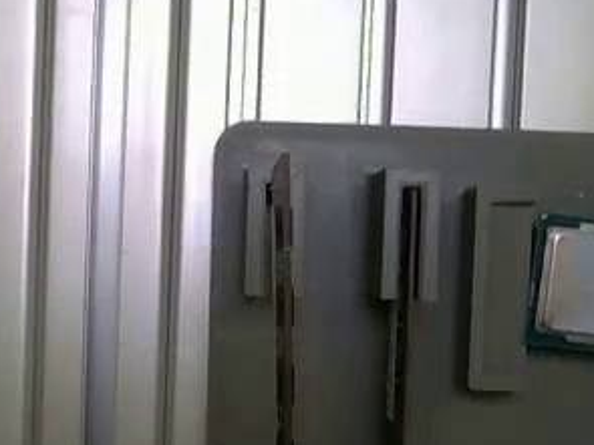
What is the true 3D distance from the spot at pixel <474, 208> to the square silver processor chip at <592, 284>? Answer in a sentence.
It comes to 3.9 cm.
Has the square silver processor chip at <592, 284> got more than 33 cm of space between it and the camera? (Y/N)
N.
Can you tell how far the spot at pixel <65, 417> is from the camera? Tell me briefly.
Roughly 22.8 cm.
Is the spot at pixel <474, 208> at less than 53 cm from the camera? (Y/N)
Y.
